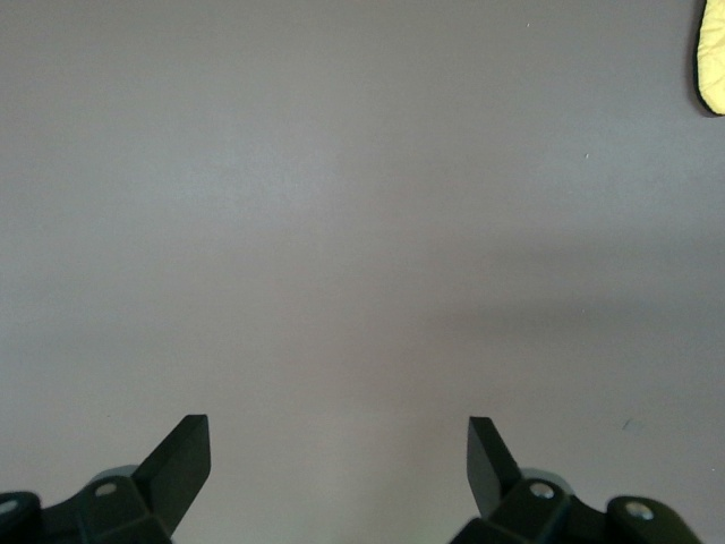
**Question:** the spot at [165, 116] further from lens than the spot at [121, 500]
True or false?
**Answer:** True

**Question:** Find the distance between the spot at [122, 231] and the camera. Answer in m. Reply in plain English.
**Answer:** I'd estimate 0.62 m.

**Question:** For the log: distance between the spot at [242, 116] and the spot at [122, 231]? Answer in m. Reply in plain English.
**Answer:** Around 0.24 m, point to point.

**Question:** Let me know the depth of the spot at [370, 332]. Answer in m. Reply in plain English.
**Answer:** It's about 0.62 m away.

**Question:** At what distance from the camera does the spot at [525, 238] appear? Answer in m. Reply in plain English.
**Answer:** It's roughly 0.59 m from the lens.

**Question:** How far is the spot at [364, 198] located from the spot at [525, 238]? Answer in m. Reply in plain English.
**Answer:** Estimated: 0.22 m.

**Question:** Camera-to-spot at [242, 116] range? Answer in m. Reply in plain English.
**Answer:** Maybe 0.58 m.

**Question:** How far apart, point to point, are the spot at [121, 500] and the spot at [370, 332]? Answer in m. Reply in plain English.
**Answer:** 0.52 m

